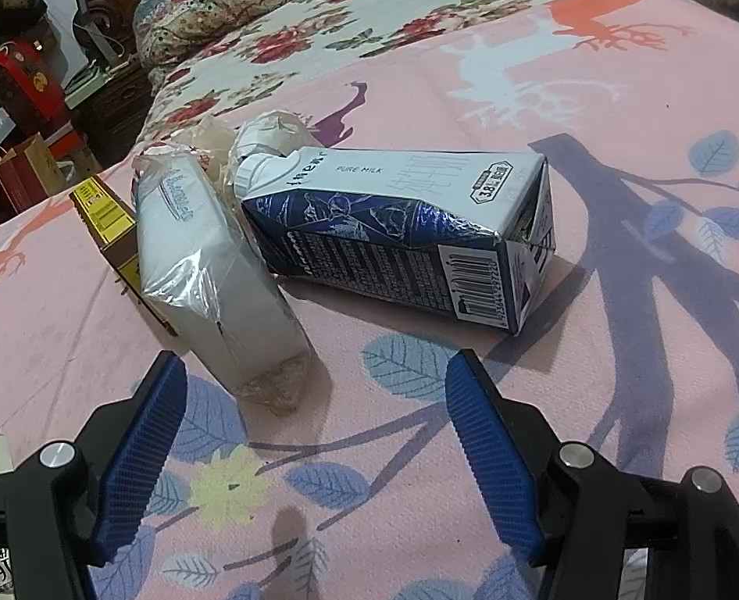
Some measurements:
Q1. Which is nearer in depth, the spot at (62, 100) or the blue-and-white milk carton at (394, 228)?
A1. The blue-and-white milk carton at (394, 228).

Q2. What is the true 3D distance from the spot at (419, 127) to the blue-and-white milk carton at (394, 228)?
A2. About 16.0 centimeters.

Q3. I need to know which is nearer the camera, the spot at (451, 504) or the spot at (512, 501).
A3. The spot at (512, 501).

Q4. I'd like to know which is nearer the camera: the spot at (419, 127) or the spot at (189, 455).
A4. The spot at (189, 455).

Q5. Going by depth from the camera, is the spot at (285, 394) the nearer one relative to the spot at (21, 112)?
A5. Yes.

